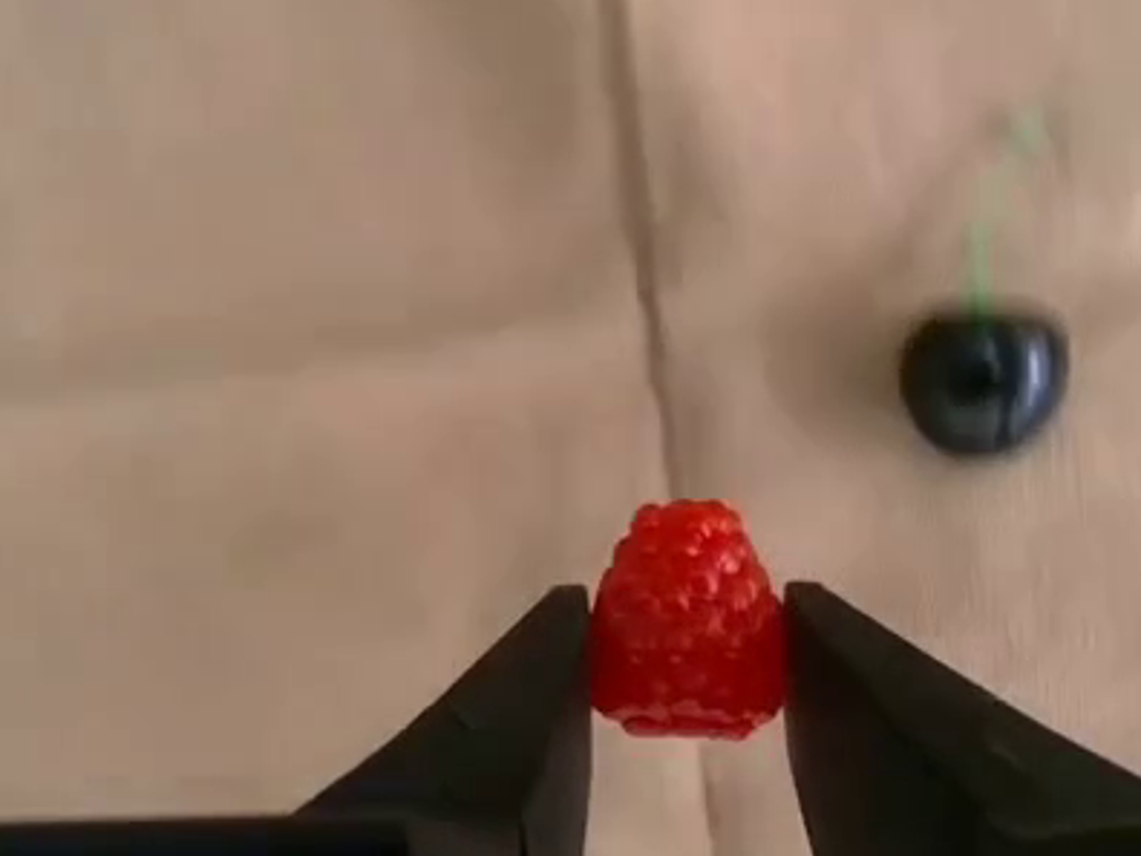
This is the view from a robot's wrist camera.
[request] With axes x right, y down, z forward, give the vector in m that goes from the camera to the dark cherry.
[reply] (0.054, -0.015, 0.135)
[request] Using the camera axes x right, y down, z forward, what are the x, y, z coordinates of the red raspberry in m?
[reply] (0.008, 0.021, 0.097)
